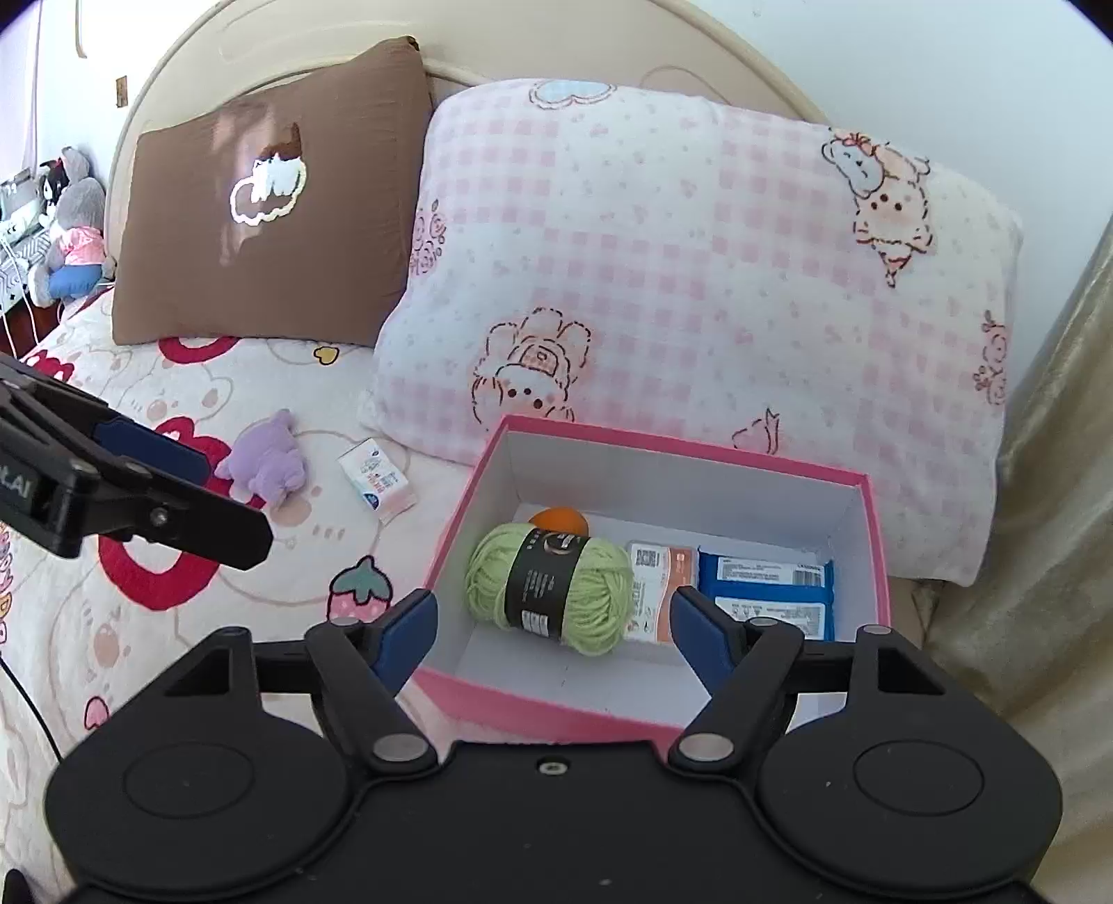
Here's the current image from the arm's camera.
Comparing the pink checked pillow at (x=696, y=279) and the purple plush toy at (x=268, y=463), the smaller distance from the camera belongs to the pink checked pillow.
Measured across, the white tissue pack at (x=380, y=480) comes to 4.4 cm.
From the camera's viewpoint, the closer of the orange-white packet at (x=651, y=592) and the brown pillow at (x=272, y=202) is the orange-white packet.
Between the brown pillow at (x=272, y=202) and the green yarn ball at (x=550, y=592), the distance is 53.5 cm.
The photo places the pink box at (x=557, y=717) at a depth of 26.6 cm.
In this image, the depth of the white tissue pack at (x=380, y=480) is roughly 45.7 cm.
